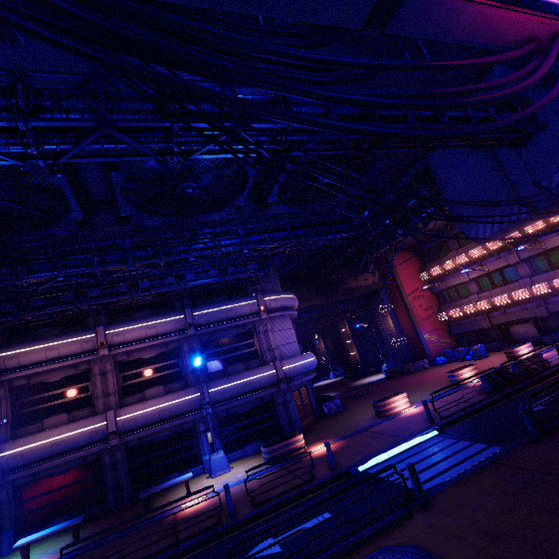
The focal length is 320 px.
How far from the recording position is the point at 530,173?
1140 centimetres

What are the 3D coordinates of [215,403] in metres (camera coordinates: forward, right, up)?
(19.27, -3.85, -7.34)

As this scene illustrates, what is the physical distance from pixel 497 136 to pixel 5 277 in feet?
59.0

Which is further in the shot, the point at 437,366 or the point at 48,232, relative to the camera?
the point at 437,366

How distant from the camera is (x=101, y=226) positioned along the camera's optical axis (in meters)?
14.4

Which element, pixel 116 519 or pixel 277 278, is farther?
pixel 277 278

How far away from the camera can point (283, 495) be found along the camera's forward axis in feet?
40.9

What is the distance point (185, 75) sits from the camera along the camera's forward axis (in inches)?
333

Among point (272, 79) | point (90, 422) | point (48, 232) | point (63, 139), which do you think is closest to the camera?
point (272, 79)

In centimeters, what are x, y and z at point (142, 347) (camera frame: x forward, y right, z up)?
(1920, -826, -406)

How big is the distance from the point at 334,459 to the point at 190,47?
1594 cm

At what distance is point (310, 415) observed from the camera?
76.5ft

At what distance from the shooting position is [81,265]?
1245 centimetres

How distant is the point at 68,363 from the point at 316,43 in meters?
19.3

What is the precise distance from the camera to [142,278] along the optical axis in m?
17.6

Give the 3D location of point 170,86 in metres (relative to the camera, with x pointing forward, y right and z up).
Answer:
(2.44, -0.87, 1.55)

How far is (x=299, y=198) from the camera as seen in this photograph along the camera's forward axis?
1591 cm

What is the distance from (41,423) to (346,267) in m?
23.3

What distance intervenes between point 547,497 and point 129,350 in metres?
18.8

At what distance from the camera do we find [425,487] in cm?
1049

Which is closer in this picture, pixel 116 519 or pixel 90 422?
pixel 116 519

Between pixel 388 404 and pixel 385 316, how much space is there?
60.9 feet

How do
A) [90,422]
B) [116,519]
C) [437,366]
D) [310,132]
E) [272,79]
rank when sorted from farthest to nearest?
1. [437,366]
2. [90,422]
3. [116,519]
4. [310,132]
5. [272,79]
